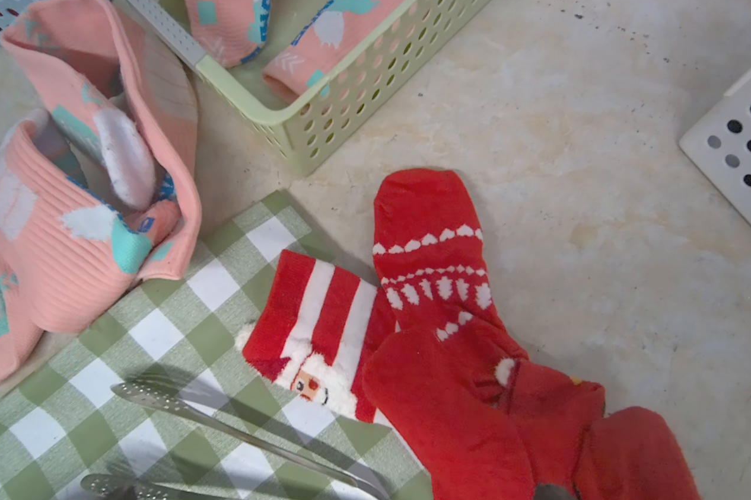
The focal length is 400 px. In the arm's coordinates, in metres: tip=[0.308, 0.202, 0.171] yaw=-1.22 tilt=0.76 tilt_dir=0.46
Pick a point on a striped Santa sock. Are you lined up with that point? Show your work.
Striped Santa sock: at (323, 324)
Going straight down, the gripper lands at: (364, 436)
Error right in the image ≈ -0.024 m
Error up in the image ≈ 0.059 m
Image right, in the arm's axes = (cos(yaw), sin(yaw)) = (cos(-1.22), sin(-1.22)) = (0.344, -0.939)
Image up, in the arm's axes = (-sin(yaw), cos(yaw)) = (0.939, 0.344)
Move = error right × image right + error up × image up = -0.024 × (0.344, -0.939) + 0.059 × (0.939, 0.344) = (0.047, 0.043) m
Goal = tip + move = (0.308, 0.202) + (0.047, 0.043) = (0.355, 0.245) m
Distance to move = √(0.047² + 0.043²) = 0.064 m
Lined up (within 0.02 m)? 0.064 ≥ 0.02, so no
